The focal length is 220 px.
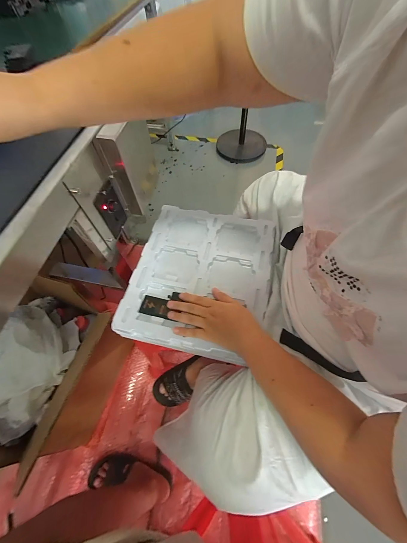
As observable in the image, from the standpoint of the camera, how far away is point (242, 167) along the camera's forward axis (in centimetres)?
146.7

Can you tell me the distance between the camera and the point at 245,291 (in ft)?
1.465

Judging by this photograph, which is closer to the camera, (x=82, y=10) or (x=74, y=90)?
(x=74, y=90)

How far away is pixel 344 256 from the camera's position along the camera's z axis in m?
0.199

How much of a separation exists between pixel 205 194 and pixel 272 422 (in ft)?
4.588

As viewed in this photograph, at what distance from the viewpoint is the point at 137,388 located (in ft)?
2.737

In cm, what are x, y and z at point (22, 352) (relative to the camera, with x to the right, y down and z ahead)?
(-45.8, 20.4, 56.4)

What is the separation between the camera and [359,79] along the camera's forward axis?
153 mm

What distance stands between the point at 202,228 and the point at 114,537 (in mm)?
546

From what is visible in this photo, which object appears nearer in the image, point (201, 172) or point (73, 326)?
point (73, 326)

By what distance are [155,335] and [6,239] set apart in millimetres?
258

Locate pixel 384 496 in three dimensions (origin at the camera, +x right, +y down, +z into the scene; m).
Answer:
(0.148, 0.184, 0.183)

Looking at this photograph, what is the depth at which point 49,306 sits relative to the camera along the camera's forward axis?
0.720m

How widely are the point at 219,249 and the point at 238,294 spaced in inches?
4.48

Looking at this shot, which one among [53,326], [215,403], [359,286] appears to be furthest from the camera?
[53,326]

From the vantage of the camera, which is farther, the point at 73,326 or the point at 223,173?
the point at 223,173

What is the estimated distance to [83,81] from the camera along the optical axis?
8.20 inches

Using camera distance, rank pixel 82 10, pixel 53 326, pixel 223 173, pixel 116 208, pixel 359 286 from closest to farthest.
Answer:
pixel 359 286 → pixel 116 208 → pixel 53 326 → pixel 82 10 → pixel 223 173

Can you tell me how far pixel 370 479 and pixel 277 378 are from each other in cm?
11.6

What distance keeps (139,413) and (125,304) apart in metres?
0.584

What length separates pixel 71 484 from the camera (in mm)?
670

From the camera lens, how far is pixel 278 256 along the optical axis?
0.493 metres

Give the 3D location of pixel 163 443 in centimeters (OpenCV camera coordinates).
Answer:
(-7.8, 33.6, 43.6)
